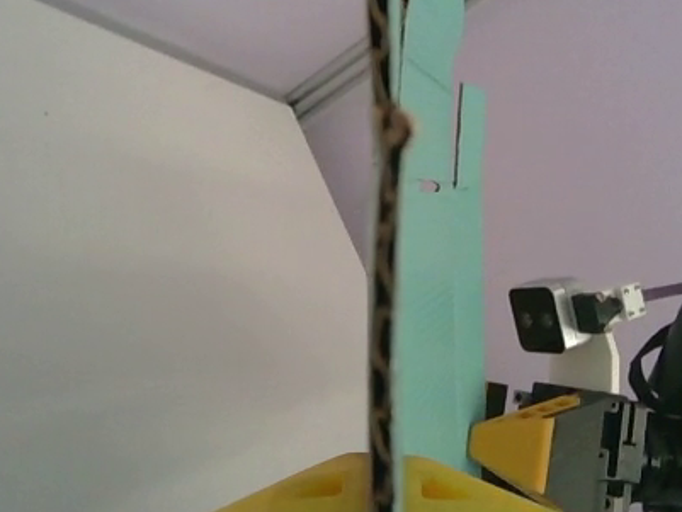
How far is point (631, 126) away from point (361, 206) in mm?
327

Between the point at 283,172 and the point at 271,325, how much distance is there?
22.1cm

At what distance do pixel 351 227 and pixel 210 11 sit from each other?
0.304m

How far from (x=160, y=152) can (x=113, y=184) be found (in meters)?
0.080

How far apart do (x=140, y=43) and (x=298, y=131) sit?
0.816 feet

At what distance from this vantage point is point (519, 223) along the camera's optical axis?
735 millimetres

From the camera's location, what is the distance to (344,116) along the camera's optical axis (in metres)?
0.845

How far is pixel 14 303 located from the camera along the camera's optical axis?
0.385 m

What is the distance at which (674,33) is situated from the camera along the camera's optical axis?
25.83 inches

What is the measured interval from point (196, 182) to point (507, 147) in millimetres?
350

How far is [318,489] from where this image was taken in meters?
0.081

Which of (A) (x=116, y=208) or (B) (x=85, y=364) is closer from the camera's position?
(B) (x=85, y=364)

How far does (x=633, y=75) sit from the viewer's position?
2.216ft

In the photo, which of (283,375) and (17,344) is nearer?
(17,344)

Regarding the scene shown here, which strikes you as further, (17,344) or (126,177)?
(126,177)

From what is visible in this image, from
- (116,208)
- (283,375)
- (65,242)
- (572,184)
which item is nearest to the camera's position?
(65,242)

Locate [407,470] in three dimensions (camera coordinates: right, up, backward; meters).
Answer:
(0.008, -0.027, -0.084)

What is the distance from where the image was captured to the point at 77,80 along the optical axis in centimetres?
52.4

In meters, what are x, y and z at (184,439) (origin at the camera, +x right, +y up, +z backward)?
(-0.101, -0.119, -0.440)

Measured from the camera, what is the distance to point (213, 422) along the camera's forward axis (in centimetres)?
46.8

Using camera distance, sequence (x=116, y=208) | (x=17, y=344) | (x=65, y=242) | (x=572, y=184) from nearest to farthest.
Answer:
(x=17, y=344)
(x=65, y=242)
(x=116, y=208)
(x=572, y=184)

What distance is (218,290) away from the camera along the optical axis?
1.787 feet

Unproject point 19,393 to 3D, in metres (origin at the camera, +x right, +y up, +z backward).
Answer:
(-0.169, -0.072, -0.361)
